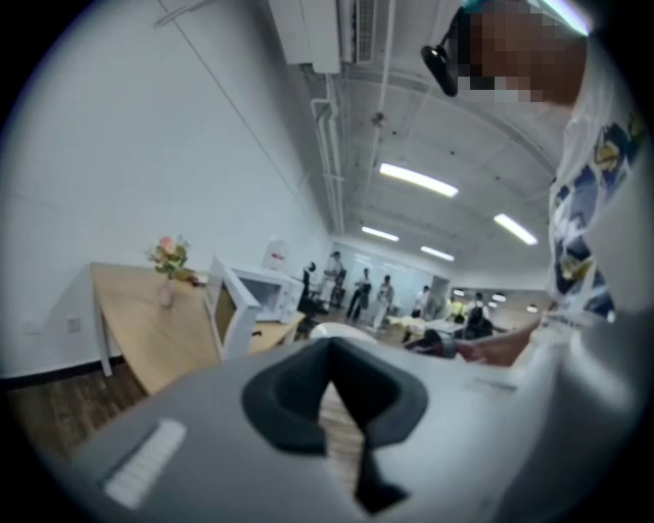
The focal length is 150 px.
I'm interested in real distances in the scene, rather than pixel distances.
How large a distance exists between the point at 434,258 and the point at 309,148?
17.284 feet

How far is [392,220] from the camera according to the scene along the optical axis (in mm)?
4578

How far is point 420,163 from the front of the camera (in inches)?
91.63

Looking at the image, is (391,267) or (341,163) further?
(391,267)

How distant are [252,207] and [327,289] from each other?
2.158 meters

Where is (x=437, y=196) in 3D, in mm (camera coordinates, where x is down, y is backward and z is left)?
(-1510, -2986, -2533)

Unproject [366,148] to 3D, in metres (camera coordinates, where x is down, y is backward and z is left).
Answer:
(-2.170, -2.522, -0.717)

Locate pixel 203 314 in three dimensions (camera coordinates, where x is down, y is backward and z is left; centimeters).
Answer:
(23.4, -54.9, 55.2)

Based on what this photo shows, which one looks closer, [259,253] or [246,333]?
[246,333]

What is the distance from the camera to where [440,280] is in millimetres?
4896

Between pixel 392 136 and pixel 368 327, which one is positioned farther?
pixel 368 327

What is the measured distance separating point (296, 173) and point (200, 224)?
166.1 cm

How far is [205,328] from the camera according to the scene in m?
0.466

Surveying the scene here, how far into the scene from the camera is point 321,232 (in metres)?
4.502

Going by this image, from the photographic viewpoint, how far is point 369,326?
3815mm

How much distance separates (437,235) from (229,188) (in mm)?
5521

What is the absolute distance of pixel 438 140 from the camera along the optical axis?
5.601 ft

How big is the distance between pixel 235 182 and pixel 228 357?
1.444m

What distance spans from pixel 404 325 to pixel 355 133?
2989mm

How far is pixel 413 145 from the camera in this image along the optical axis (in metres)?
2.020

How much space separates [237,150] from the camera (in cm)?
104.7

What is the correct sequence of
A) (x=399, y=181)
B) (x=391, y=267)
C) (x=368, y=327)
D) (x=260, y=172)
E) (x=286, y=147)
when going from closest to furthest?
1. (x=260, y=172)
2. (x=286, y=147)
3. (x=399, y=181)
4. (x=368, y=327)
5. (x=391, y=267)

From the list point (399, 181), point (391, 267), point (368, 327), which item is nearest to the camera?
point (399, 181)
